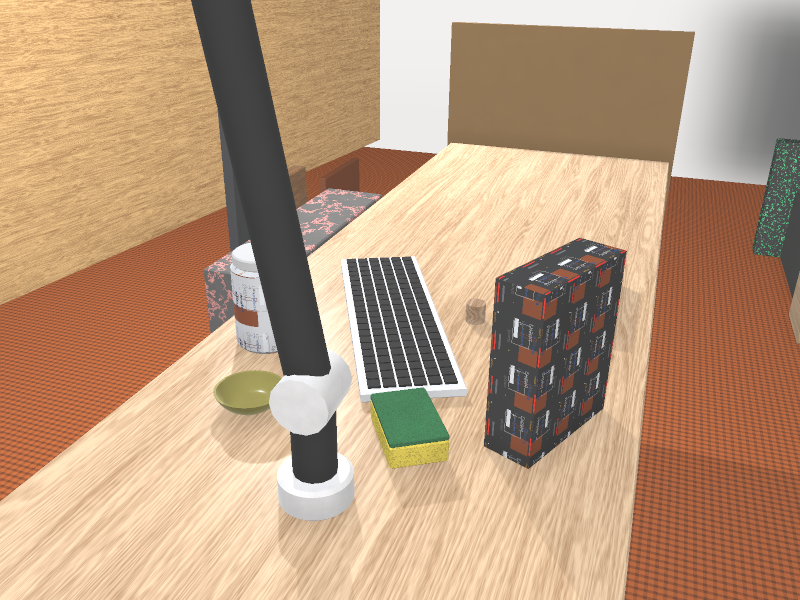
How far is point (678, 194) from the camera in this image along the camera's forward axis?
15.503 feet

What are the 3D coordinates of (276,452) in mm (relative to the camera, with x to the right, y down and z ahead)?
(-134, 166, 814)

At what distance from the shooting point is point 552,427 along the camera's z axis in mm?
805

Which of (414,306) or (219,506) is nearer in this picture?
(219,506)

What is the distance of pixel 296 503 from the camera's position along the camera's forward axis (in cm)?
70.7

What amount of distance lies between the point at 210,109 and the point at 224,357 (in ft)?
11.189

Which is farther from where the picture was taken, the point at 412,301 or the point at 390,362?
the point at 412,301

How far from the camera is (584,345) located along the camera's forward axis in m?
0.803

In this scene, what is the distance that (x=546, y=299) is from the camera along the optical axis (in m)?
0.708

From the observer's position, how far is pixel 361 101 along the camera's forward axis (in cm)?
560.8

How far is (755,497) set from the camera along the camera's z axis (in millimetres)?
2102

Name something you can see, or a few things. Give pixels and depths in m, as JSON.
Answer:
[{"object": "bowl", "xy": [246, 391], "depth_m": 0.915}, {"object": "cylinder", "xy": [475, 311], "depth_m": 1.087}]

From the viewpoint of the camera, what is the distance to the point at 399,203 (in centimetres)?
161.6

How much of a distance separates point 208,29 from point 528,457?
1.684 ft

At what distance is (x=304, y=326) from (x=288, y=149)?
4385 millimetres

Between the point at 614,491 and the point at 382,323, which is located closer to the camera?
the point at 614,491

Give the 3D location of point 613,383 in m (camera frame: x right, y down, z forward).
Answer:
(0.271, 0.106, 0.952)

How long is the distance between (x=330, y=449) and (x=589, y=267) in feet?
1.044
